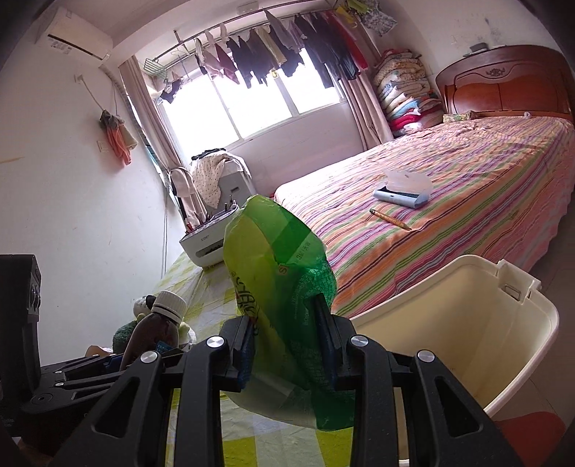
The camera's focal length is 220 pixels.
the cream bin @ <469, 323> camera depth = 0.214 m
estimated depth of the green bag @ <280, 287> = 0.101 m
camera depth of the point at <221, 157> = 2.137 m
